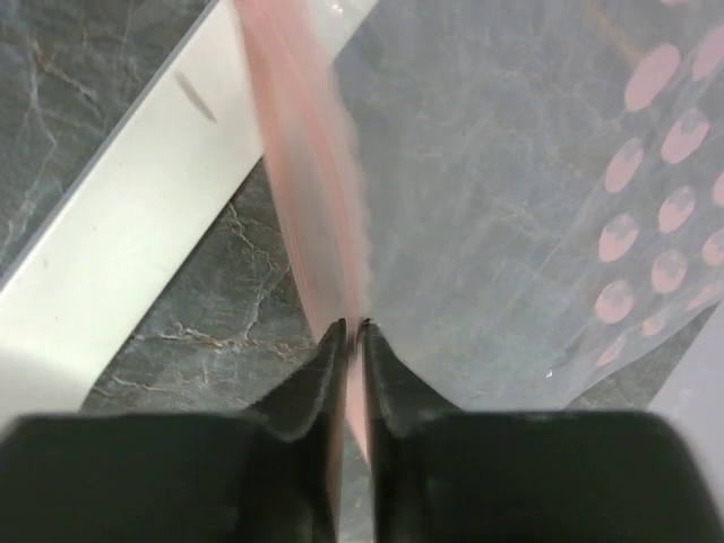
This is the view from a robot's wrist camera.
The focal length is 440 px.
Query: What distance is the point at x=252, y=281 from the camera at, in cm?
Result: Approximately 14.5cm.
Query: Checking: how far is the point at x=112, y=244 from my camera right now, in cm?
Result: Approximately 10.3cm.
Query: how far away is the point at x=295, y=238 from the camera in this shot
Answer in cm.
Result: Approximately 14.8cm.
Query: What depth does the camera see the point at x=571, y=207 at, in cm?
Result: Approximately 21.6cm.
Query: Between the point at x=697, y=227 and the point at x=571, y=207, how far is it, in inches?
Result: Approximately 5.5in.
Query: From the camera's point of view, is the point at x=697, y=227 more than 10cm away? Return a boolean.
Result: True
